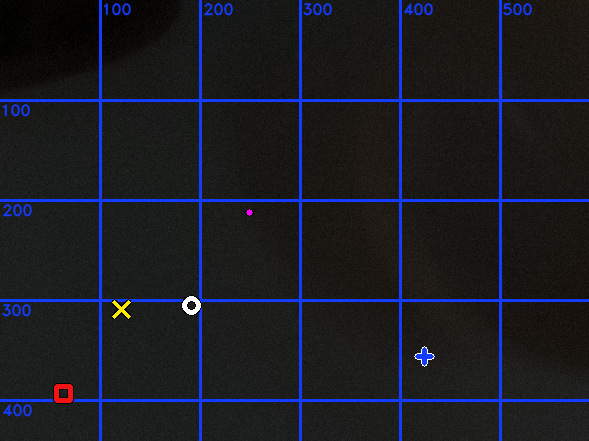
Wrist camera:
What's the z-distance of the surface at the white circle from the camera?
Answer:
about 39.2 cm
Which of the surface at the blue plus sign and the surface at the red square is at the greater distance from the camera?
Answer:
the surface at the blue plus sign
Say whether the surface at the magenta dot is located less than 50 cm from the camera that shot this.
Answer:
yes
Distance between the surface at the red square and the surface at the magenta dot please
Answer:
about 8.9 cm
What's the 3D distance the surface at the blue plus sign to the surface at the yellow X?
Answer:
about 11.2 cm
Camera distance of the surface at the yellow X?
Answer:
about 38.1 cm
